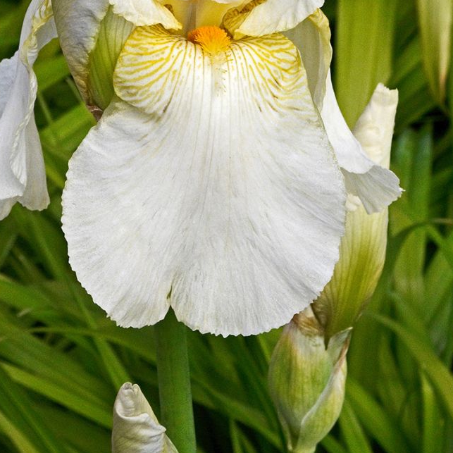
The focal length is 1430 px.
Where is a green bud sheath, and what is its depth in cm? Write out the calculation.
Pixel: (106, 58)
Opposite edges: (96, 105), (116, 14)
Size in the image = sqrt((116 - 96)^2 + (105 - 14)^2) = 93 px
Actual size: about 2.3 cm
Depth = focal length * actual size / size in the image = 1430 * 2.3 / 93 = 35.4 cm
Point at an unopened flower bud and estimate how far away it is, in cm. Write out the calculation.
Pixel: (359, 227)
Opposite edges: (335, 333), (385, 89)
Size in the image = sqrt((385 - 335)^2 + (333 - 89)^2) = 249 px
Actual size: about 7.5 cm
Depth = focal length * actual size / size in the image = 1430 * 7.5 / 249 = 43.1 cm
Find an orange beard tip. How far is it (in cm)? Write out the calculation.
Pixel: (210, 39)
Opposite edges: (189, 34), (230, 43)
Size in the image = sqrt((230 - 189)^2 + (43 - 34)^2) = 42 px
Actual size: about 1.1 cm
Depth = focal length * actual size / size in the image = 1430 * 1.1 / 42 = 37.5 cm
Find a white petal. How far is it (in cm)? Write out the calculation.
Pixel: (205, 187)
Opposite edges: (192, 325), (218, 53)
Size in the image = sqrt((218 - 192)^2 + (325 - 53)^2) = 273 px
Actual size: about 6.5 cm
Depth = focal length * actual size / size in the image = 1430 * 6.5 / 273 = 34.0 cm
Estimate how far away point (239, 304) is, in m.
0.341
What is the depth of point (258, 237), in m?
0.340
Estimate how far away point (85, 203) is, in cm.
33.5
